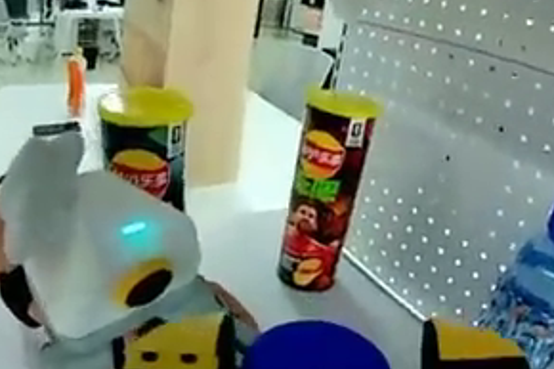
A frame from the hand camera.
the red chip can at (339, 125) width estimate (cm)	5.8
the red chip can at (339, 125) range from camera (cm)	35.3
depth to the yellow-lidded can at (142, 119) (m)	0.237
